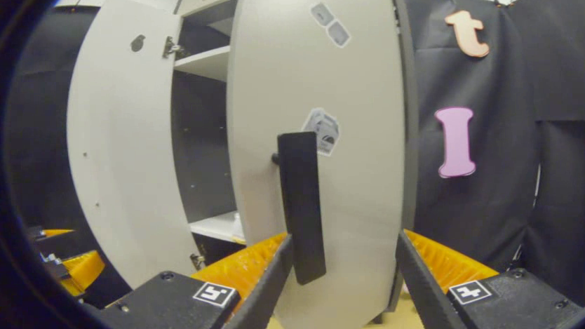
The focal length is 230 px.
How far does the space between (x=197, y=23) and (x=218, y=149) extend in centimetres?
42.8

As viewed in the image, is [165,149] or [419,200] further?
[419,200]

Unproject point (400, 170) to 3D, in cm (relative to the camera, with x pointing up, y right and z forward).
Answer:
(-1.1, 15.7, 30.1)

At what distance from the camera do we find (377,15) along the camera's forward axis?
0.242 metres

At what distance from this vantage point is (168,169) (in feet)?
1.536

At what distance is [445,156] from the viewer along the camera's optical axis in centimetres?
74.6

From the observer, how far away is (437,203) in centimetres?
78.6

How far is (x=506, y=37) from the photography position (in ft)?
1.578

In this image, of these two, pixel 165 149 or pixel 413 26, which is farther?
pixel 413 26

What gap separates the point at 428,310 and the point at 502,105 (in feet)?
3.315

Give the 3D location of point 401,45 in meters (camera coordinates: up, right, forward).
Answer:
(0.208, 0.158, 0.267)

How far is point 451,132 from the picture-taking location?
718 millimetres

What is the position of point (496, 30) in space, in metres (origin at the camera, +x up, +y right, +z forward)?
(0.685, 0.874, 0.495)

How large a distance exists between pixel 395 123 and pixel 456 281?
26.0cm

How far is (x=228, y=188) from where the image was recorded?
72.1cm

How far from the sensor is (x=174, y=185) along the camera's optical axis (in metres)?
0.483

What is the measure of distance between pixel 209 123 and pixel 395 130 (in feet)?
1.704

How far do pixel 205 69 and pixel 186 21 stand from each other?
0.173m

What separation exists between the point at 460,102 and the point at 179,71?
0.984 meters

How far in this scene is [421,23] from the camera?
2.197ft

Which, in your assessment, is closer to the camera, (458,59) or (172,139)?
(172,139)
